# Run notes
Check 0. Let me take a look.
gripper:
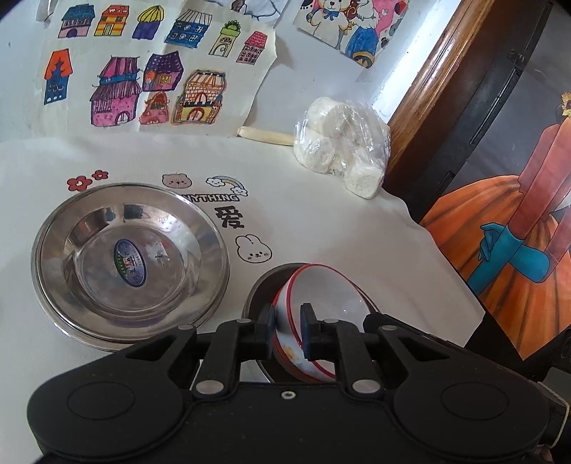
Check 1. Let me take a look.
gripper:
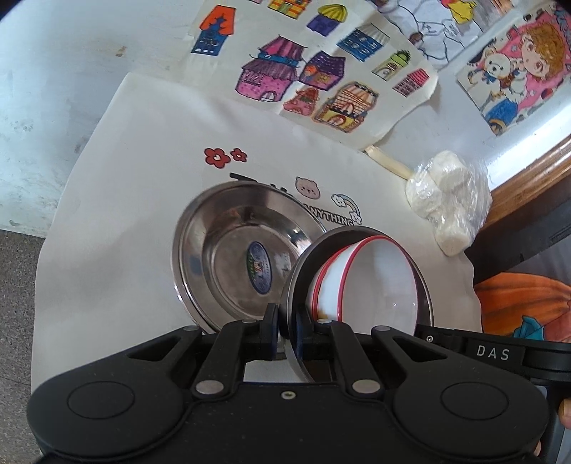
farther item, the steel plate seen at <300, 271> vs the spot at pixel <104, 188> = The spot at pixel <104, 188>
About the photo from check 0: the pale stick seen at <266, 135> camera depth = 0.486 metres
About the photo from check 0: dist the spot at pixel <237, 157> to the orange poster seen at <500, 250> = 0.749 metres
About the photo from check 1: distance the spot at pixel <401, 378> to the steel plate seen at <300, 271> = 0.088 metres
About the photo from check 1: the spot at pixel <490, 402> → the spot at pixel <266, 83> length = 0.418 metres
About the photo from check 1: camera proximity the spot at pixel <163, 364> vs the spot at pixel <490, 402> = The spot at pixel <490, 402>
